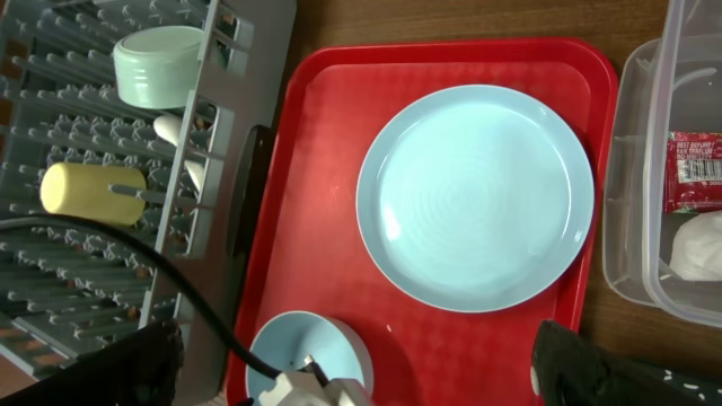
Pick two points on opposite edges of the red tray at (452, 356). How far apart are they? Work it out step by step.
True span ≈ 29.7 cm
Edges: (267, 182), (592, 243)
Span in pixels = √((592 - 267)² + (243 - 182)²) = 331 px
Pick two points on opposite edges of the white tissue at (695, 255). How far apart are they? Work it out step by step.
True span ≈ 3.8 cm
Edges: (695, 217), (695, 280)
Span in pixels = 280 - 217 = 63 px
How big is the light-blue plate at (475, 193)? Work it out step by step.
True span ≈ 18.5 cm
Edges: (357, 199), (592, 199)
Span in pixels = 592 - 357 = 235 px
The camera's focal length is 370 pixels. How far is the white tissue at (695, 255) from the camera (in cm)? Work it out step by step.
Distance = focal length · true span / span in pixels = 370 · 3.8 / 63 = 22.3 cm
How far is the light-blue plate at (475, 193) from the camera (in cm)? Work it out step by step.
Distance = focal length · true span / span in pixels = 370 · 18.5 / 235 = 29.1 cm
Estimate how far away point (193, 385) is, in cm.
37.3
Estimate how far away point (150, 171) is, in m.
0.462
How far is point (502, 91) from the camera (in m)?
0.296
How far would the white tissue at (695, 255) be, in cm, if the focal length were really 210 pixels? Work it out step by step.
Distance = focal length · true span / span in pixels = 210 · 3.8 / 63 = 12.7 cm
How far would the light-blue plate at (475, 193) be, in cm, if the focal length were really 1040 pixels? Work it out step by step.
Distance = focal length · true span / span in pixels = 1040 · 18.5 / 235 = 81.9 cm
